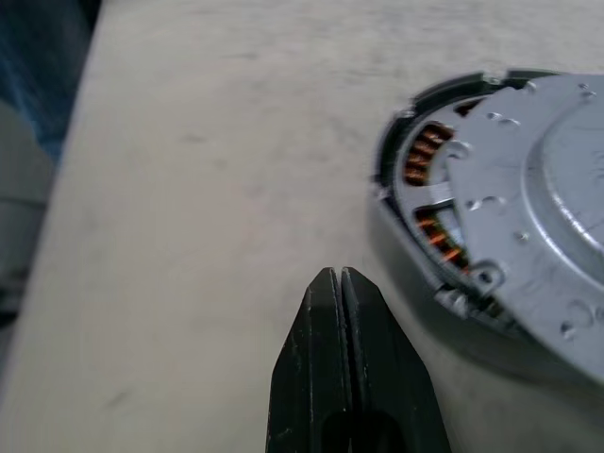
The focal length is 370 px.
depth from camera for point (x=222, y=191)
[mm]
119
Which is the closer of the two, point (x=515, y=83) or point (x=454, y=379)?
point (x=454, y=379)
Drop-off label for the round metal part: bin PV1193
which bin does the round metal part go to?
Bin PV1193
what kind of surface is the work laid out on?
A pale, blotchy tabletop.
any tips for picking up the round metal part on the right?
Grip the outer rim, avoid the exposed insides.
What's the depth of the motor housing at (x=385, y=189) in this frame in mm?
97
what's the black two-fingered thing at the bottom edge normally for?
It's a gripper, used for grasping and moving objects.
